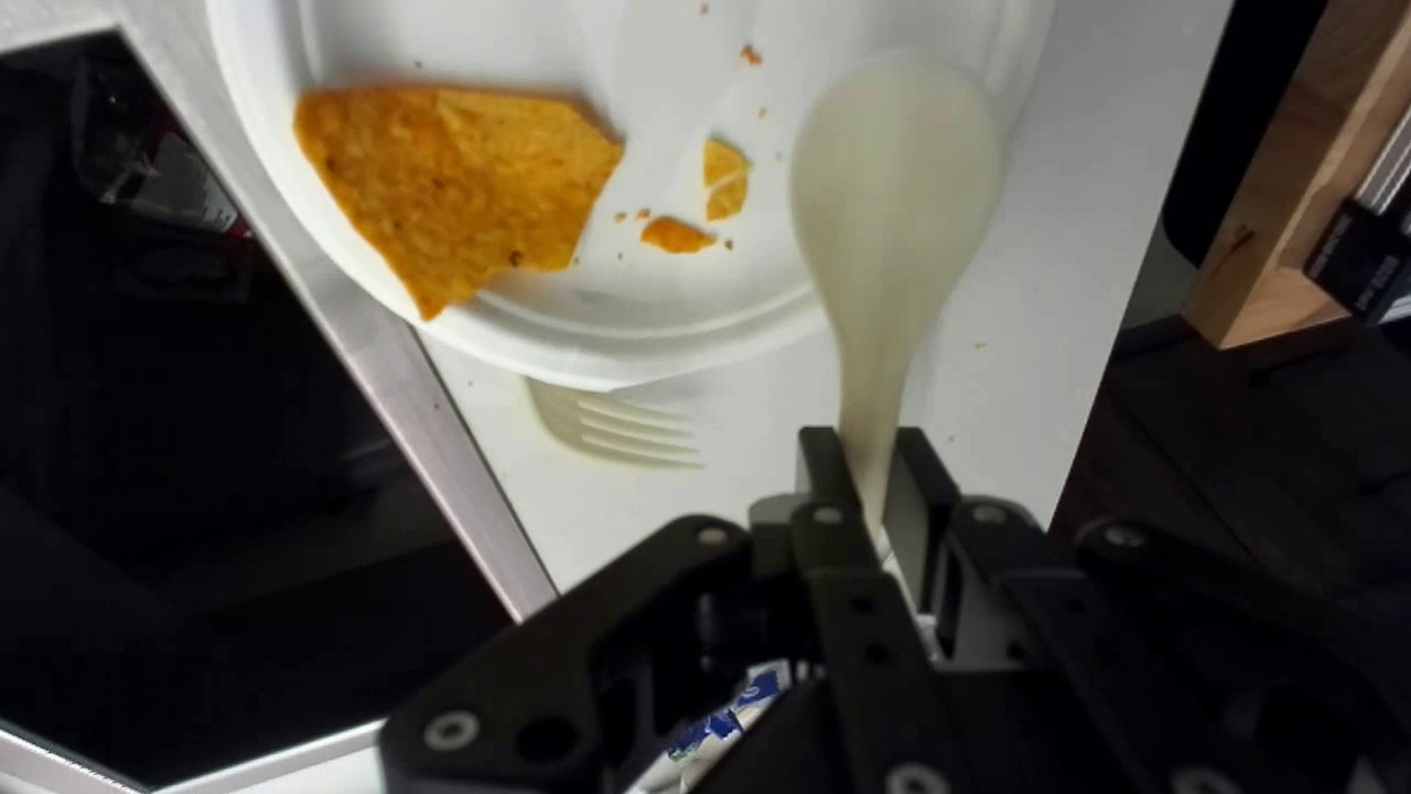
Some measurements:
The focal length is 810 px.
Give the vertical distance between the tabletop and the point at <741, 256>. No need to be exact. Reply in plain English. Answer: It's 0 centimetres up.
